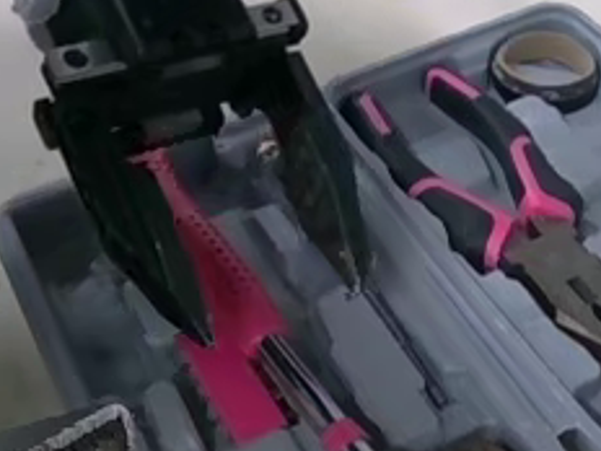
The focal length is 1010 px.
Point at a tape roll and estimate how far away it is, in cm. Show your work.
Position in the image: (550, 66)
Endpoints: (490, 71), (599, 71)
Span in pixels = 599 - 490 = 109 px
Physical span ≈ 4.1 cm
Distance = focal length * physical span / span in pixels = 1010 * 4.1 / 109 = 38.0 cm
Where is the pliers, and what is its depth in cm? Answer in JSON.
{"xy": [527, 244], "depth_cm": 32.7}
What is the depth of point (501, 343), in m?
0.301
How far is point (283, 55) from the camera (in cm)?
30.7
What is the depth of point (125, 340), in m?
0.322
